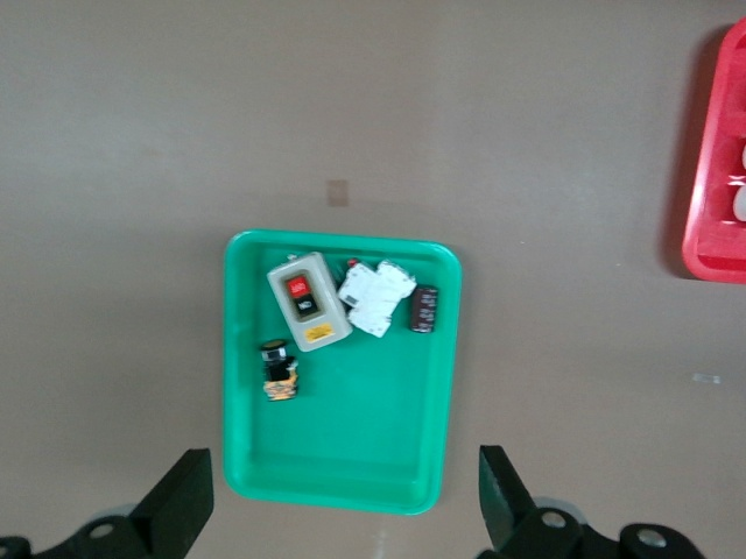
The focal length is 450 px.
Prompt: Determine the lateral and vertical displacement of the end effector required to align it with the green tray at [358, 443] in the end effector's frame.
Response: left 0.01 m and down 0.17 m

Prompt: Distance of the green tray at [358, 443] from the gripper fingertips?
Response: 0.42 m

